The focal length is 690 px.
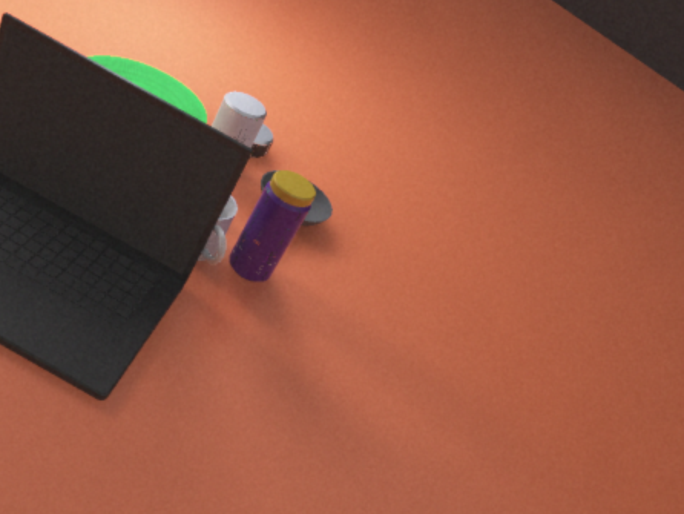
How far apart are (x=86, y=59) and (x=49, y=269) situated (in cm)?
24.5

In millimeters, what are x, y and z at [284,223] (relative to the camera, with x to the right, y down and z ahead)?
(-74, -43, 879)

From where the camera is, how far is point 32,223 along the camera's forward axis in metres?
0.800

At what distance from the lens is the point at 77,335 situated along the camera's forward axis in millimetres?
714

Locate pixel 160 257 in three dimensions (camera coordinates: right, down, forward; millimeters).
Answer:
(-228, 0, 847)

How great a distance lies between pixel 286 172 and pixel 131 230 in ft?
0.696

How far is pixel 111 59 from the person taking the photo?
1.182 meters

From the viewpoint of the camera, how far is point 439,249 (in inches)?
49.97

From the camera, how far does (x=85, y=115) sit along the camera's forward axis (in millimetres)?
780

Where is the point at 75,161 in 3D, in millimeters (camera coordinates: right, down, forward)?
(-323, -116, 806)

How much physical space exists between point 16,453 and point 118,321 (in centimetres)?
19.4

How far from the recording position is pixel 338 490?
29.78 inches

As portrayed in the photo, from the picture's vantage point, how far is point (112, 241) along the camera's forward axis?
0.847 meters

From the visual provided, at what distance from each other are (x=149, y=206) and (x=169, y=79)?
49.7 centimetres

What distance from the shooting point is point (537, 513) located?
88.6 cm

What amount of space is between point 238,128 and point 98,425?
0.558m

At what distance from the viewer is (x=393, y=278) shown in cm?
112.4
